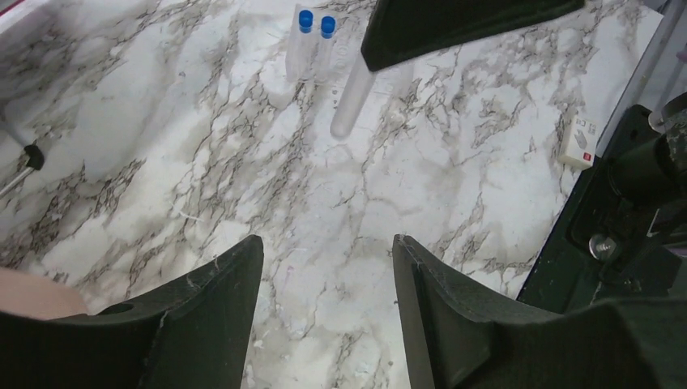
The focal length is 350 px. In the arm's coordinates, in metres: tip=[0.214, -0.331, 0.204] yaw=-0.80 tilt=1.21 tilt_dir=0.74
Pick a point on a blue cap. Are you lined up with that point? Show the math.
Blue cap: at (304, 15)
Going straight down, the gripper lands at: (320, 286)
Gap right in the image ≈ -0.021 m
Gap up in the image ≈ 0.222 m
Image right, in the arm's axes = (cos(yaw), sin(yaw)) = (cos(-0.80), sin(-0.80)) = (0.697, -0.717)
Image up, in the arm's axes = (-sin(yaw), cos(yaw)) = (0.717, 0.697)
Move = gap right × image right + gap up × image up = -0.021 × (0.697, -0.717) + 0.222 × (0.717, 0.697) = (0.145, 0.170) m
Target = tip + move = (0.214, -0.331) + (0.145, 0.170) = (0.359, -0.161) m
Distance to move = √(0.145² + 0.170²) = 0.223 m
Lined up (within 0.02 m)? 0.223 ≥ 0.02, so no
